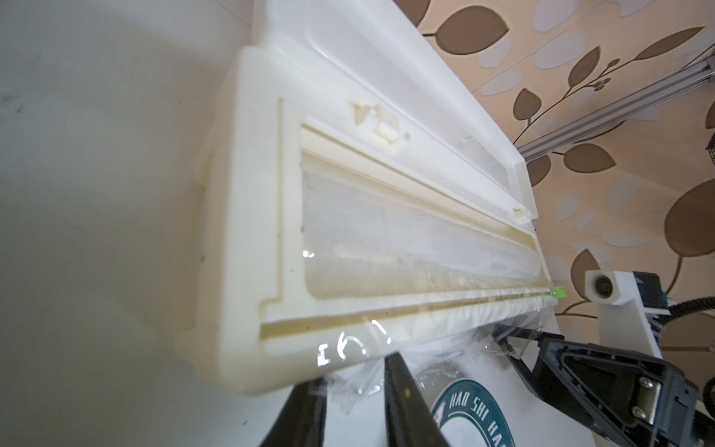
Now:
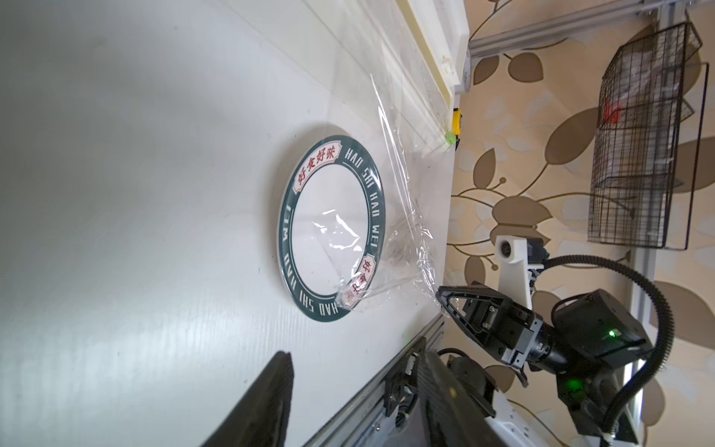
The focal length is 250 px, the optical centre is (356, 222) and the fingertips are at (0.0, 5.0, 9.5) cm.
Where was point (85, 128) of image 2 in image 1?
out of view
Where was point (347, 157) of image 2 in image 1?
[473, 409]
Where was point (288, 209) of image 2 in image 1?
out of view
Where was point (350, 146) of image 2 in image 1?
[476, 395]
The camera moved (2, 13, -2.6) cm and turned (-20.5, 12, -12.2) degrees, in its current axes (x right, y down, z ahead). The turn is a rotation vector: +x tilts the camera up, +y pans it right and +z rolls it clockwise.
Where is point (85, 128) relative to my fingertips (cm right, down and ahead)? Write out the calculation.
In image 1: out of view, so can't triangulate
Estimated depth ~ 11.6 cm
Right of the camera ~ -12.6 cm
Down from the camera ~ -4.1 cm
From the fingertips = (right, down, depth) - fingertips = (-12.6, -4.1, 11.6) - (0.0, 5.0, 9.5) = (-12.6, -9.1, 2.1) cm
Between the fingers? no
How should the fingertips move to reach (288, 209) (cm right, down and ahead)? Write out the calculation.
In image 1: out of view, so can't triangulate
Estimated depth ~ 21.1 cm
Right of the camera = (x - centre x) * depth / focal length = (288 - 356) * 21.1 / 250 = -5.7 cm
Down from the camera = (y - centre y) * depth / focal length = (209 - 222) * 21.1 / 250 = -1.1 cm
From the fingertips = (right, down, depth) - fingertips = (-5.7, -1.1, 21.1) - (0.0, 5.0, 9.5) = (-5.7, -6.1, 11.6) cm
Between the fingers? no
